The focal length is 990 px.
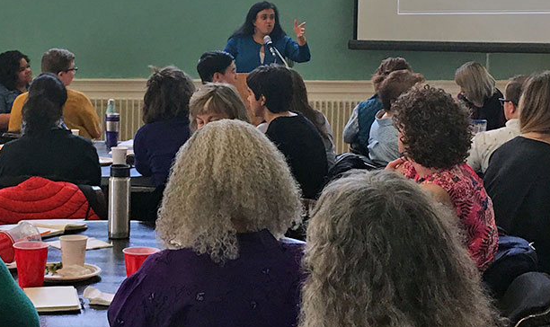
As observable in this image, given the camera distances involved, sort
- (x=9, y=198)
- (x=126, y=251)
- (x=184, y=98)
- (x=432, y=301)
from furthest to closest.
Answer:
(x=184, y=98) > (x=9, y=198) > (x=126, y=251) > (x=432, y=301)

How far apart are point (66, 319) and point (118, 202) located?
872 mm

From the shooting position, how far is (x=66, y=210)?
3510mm

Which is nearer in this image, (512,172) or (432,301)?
(432,301)

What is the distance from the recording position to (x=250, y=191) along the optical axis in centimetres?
216

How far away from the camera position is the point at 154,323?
78.6 inches

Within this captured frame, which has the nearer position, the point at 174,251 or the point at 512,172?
the point at 174,251

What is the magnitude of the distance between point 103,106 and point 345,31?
212cm

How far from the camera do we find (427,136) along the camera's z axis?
293 cm

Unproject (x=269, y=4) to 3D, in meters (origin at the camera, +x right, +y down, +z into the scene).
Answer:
(-0.04, -1.19, 7.45)

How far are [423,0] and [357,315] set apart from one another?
274 inches

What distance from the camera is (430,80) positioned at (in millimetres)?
8426

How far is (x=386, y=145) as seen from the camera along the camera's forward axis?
502cm

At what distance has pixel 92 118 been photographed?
574 centimetres

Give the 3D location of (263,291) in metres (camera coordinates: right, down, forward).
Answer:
(-0.02, 0.27, 2.04)

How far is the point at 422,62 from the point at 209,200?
6495 mm

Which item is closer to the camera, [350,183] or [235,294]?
[350,183]

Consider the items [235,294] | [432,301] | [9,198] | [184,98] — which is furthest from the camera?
[184,98]

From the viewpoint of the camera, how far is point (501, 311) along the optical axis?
2507 millimetres

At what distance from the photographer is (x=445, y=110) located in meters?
2.94

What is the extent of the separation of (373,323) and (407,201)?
0.62ft

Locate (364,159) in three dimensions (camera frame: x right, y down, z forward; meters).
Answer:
(0.44, -0.02, 4.83)

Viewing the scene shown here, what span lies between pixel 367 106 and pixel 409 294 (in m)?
4.28
